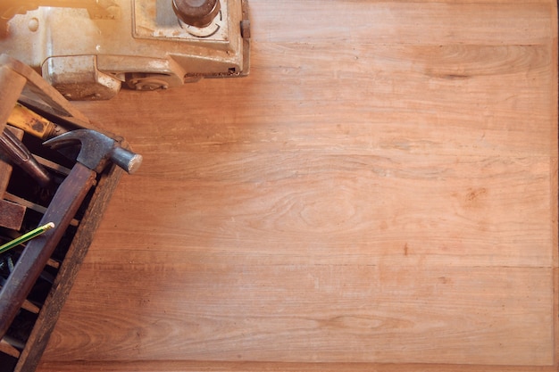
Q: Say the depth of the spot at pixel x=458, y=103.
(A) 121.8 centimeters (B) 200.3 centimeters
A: (A)
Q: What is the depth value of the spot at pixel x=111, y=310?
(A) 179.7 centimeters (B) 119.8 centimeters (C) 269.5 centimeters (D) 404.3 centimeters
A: (B)
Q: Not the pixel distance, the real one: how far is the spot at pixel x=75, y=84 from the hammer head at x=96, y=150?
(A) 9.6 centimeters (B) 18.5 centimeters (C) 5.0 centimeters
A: (A)
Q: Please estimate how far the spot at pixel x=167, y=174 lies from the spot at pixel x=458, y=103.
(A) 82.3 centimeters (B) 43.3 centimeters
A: (B)
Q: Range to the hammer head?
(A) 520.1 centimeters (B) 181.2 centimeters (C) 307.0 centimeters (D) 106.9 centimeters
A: (D)
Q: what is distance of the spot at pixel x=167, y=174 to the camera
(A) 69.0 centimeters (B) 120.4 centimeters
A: (B)
